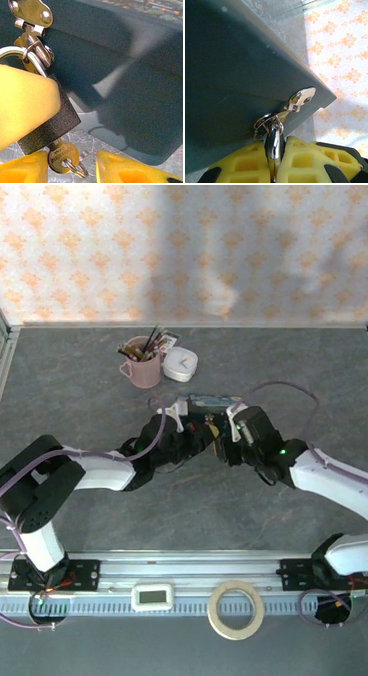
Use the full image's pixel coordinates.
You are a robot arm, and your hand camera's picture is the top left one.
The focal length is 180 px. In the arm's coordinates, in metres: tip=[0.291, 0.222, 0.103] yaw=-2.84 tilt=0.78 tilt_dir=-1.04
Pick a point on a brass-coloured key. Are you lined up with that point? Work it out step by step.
Brass-coloured key: at (60, 156)
Spot straight below the gripper: (75, 158)
Offset right in the image ≈ -0.007 m
Offset up in the image ≈ 0.002 m
Image right, in the arm's axes = (cos(yaw), sin(yaw)) = (cos(-2.84), sin(-2.84)) = (-0.955, -0.297)
Image up, in the arm's axes = (-sin(yaw), cos(yaw)) = (0.297, -0.955)
Move = offset right * image right + offset up * image up = -0.007 * (-0.955, -0.297) + 0.002 * (0.297, -0.955) = (0.007, 0.000) m
Target = tip + move = (0.291, 0.222) + (0.007, 0.000) = (0.298, 0.222) m
Distance to move = sqrt(0.007^2 + 0.000^2) = 0.007 m
Lined up (within 0.02 m)? 0.007 < 0.02, so yes
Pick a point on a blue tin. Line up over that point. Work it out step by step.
Blue tin: at (131, 75)
Spot straight below the gripper: (75, 158)
Offset right in the image ≈ 0.031 m
Offset up in the image ≈ 0.038 m
Image right, in the arm's axes = (cos(yaw), sin(yaw)) = (cos(-2.84), sin(-2.84)) = (-0.955, -0.297)
Image up, in the arm's axes = (-sin(yaw), cos(yaw)) = (0.297, -0.955)
Move = offset right * image right + offset up * image up = 0.031 * (-0.955, -0.297) + 0.038 * (0.297, -0.955) = (-0.018, -0.045) m
Target = tip + move = (0.291, 0.222) + (-0.018, -0.045) = (0.273, 0.177) m
Distance to move = sqrt((-0.018)^2 + (-0.045)^2) = 0.048 m
Lined up before the move (within 0.02 m)? 0.048 >= 0.02, so no
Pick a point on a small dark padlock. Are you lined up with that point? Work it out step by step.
Small dark padlock: at (57, 125)
Spot straight below the gripper: (75, 158)
Offset right in the image ≈ -0.006 m
Offset up in the image ≈ 0.017 m
Image right, in the arm's axes = (cos(yaw), sin(yaw)) = (cos(-2.84), sin(-2.84)) = (-0.955, -0.297)
Image up, in the arm's axes = (-sin(yaw), cos(yaw)) = (0.297, -0.955)
Move = offset right * image right + offset up * image up = -0.006 * (-0.955, -0.297) + 0.017 * (0.297, -0.955) = (0.011, -0.014) m
Target = tip + move = (0.291, 0.222) + (0.011, -0.014) = (0.302, 0.208) m
Distance to move = sqrt(0.011^2 + (-0.014)^2) = 0.018 m
Lined up (within 0.02 m)? 0.018 < 0.02, so yes
